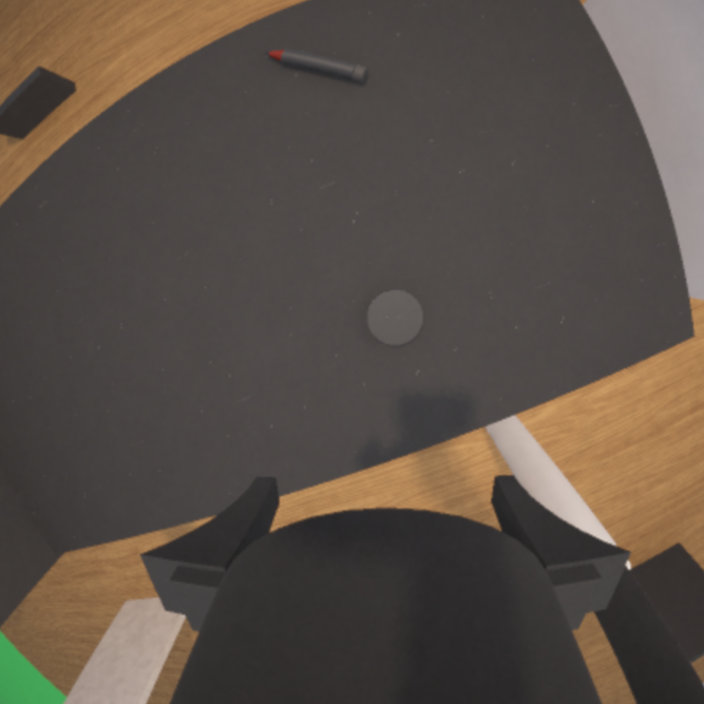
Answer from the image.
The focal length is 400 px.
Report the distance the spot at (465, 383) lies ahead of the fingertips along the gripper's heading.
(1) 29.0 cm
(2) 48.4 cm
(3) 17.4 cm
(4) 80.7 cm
1
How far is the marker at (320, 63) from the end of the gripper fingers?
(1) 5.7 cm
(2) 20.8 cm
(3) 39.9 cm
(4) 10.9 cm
3
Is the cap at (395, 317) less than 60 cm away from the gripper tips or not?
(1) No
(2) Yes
2
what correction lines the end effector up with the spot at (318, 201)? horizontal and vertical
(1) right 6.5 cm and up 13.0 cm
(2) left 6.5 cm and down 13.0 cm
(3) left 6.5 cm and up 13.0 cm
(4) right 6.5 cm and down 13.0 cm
3
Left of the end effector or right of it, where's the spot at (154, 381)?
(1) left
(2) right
1
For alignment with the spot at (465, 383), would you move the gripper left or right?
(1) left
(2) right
2
